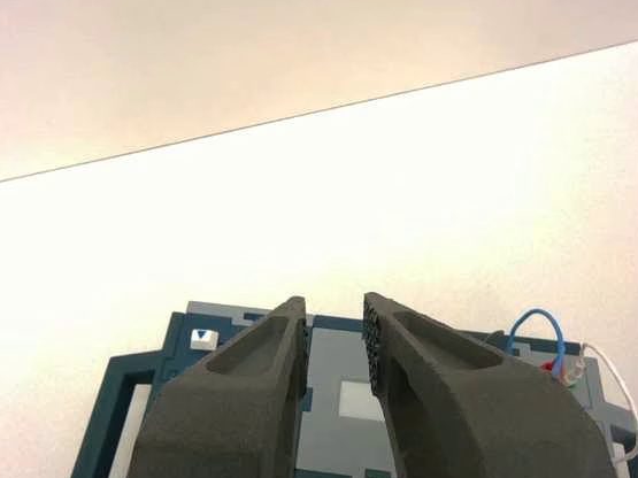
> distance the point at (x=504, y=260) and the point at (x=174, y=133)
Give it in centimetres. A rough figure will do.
39 centimetres
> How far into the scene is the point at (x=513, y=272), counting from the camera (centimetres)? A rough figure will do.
50 centimetres
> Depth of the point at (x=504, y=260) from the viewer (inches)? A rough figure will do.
20 inches
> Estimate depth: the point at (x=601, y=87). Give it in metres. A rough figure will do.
0.63 metres
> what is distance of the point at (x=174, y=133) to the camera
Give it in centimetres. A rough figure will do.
57 centimetres
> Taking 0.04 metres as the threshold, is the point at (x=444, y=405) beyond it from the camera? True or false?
True
